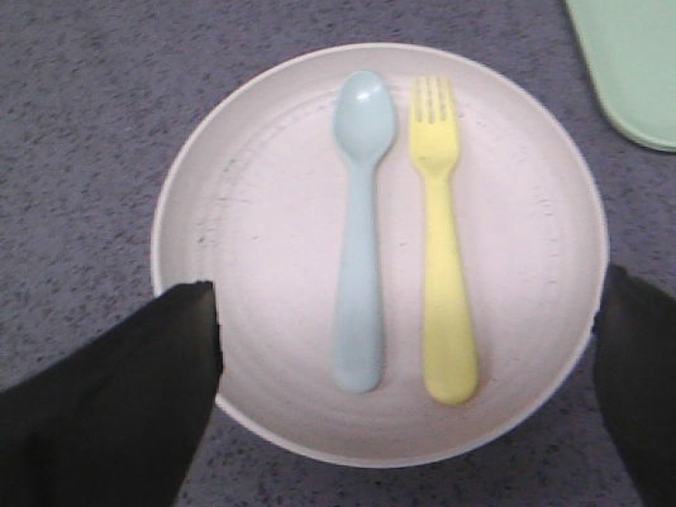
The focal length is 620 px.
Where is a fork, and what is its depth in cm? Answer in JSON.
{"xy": [448, 336], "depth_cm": 26.8}
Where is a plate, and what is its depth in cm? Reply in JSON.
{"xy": [251, 204], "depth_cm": 30.9}
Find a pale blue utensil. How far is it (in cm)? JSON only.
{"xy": [367, 114], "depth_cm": 32.0}
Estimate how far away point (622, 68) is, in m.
0.34
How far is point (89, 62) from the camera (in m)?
0.35
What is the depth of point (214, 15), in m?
0.37
